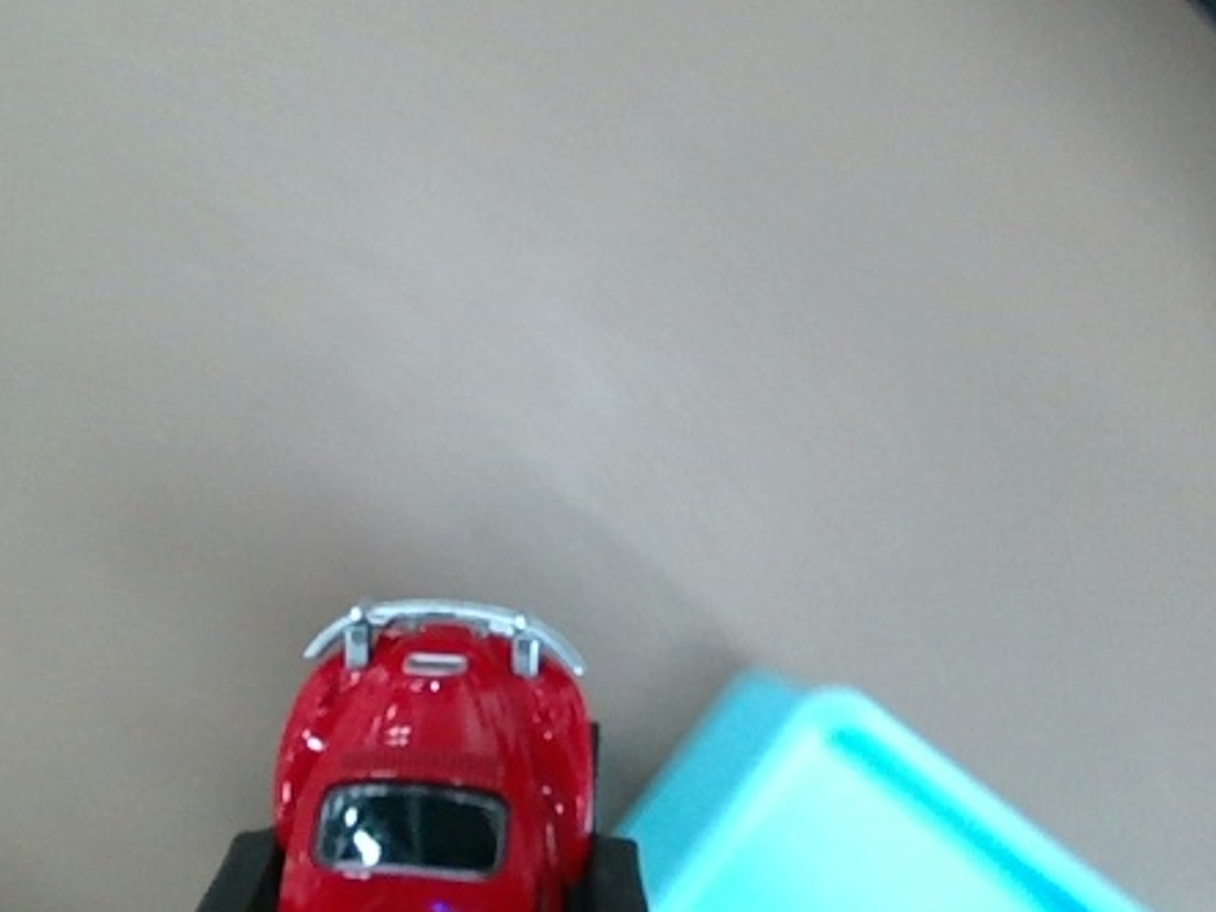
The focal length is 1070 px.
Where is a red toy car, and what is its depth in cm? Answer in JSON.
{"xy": [435, 784], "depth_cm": 13.2}
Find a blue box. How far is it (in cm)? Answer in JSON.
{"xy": [819, 850], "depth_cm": 39.0}
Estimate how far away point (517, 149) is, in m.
0.378
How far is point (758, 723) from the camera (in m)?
0.319
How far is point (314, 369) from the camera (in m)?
0.380
